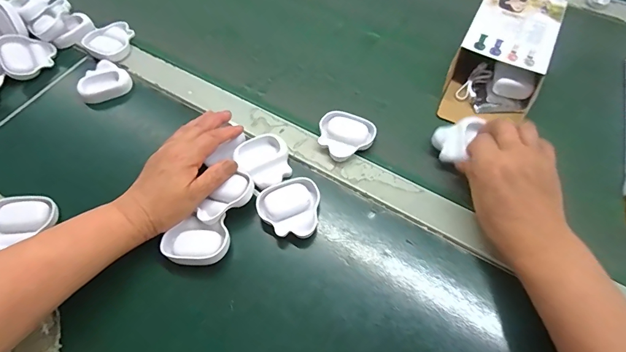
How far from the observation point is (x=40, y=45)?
1.643 feet

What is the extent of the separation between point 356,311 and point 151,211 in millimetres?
207

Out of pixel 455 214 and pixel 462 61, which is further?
pixel 462 61

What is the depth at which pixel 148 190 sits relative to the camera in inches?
13.76

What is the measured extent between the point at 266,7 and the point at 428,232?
0.408m

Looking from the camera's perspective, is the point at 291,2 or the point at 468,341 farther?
the point at 291,2

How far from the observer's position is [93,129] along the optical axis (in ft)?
1.506

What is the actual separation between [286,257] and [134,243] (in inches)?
5.56

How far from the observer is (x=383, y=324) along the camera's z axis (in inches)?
13.05

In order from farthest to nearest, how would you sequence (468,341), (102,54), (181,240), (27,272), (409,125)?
1. (102,54)
2. (409,125)
3. (181,240)
4. (468,341)
5. (27,272)

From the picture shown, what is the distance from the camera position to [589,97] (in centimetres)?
45.0

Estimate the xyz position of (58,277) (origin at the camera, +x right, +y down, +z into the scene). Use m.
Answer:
(-0.203, 0.081, 0.300)

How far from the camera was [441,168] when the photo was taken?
0.413 meters

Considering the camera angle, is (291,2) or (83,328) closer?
(83,328)

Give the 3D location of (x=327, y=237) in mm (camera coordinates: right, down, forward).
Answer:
(14, 61, 375)

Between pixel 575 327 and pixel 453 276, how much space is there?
99 mm

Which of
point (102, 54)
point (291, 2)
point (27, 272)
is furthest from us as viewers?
point (291, 2)

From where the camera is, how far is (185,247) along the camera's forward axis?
1.174ft

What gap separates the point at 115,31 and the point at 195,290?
15.05 inches

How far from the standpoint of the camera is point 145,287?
1.123 feet

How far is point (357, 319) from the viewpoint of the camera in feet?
1.099

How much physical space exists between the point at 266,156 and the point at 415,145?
0.557 feet

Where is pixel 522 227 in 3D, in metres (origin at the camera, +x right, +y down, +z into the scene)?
(0.174, 0.043, 0.313)
